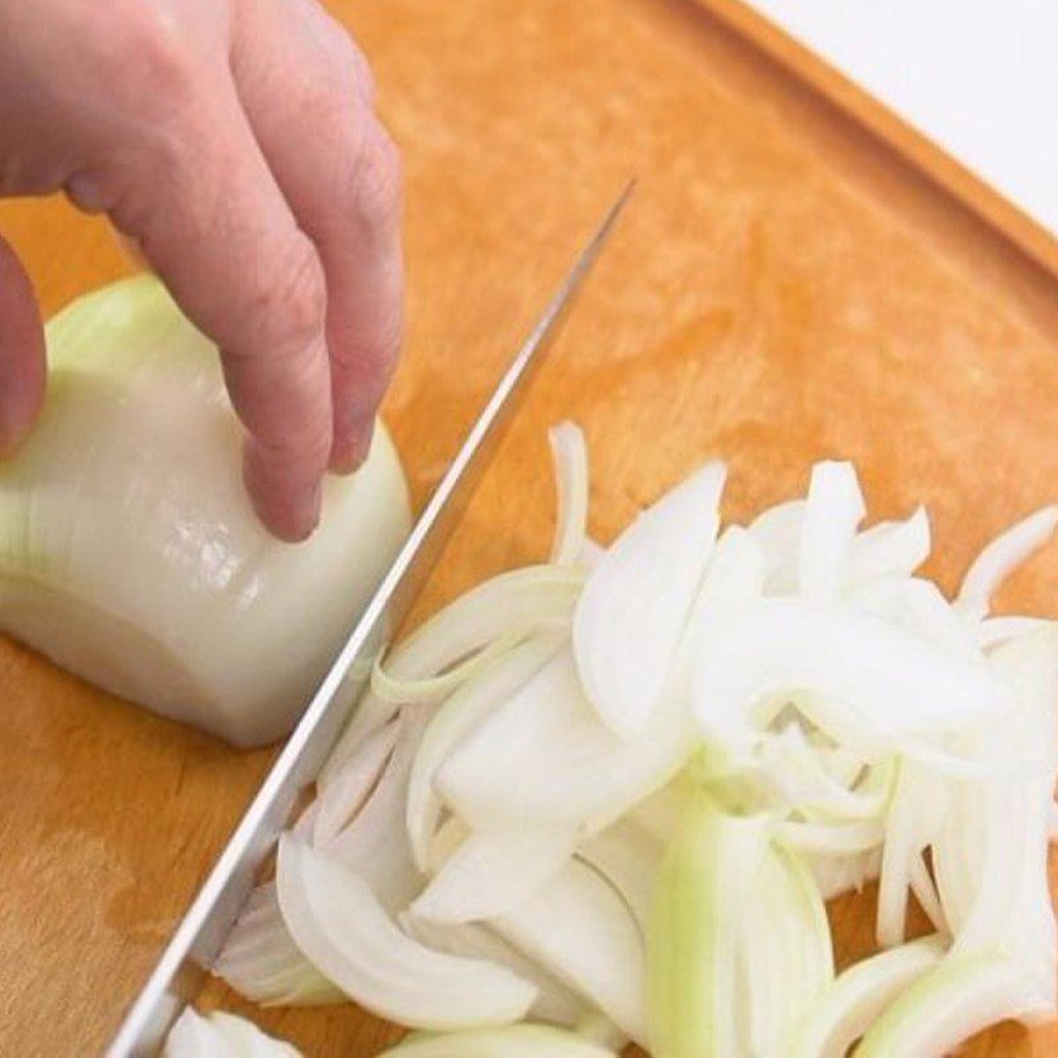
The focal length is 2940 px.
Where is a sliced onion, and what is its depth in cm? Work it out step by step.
Position in the image: (837, 673)
Opposite edges: (700, 660), (1004, 689)
Apparent span = sqrt((1004 - 700)**2 + (689 - 660)**2) = 305 px
True span ~ 5.8 cm
Distance = focal length * true span / apparent span = 2940 * 5.8 / 305 = 55.9 cm
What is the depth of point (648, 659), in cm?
55.6
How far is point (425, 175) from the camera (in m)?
0.667
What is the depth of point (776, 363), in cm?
64.4
